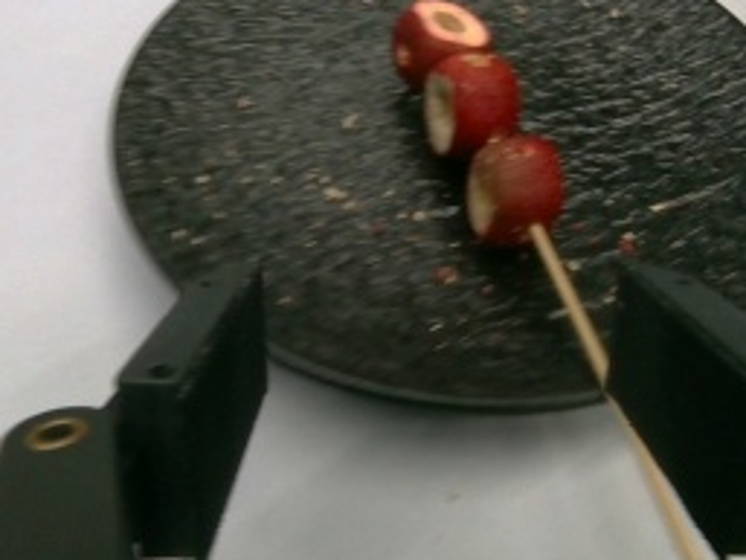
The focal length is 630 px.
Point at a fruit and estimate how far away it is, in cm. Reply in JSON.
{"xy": [471, 85], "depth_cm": 17.2}
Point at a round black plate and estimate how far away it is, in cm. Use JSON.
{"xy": [283, 175], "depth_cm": 18.6}
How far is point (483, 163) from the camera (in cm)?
16.4
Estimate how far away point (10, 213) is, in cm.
19.2
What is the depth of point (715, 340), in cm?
7.8
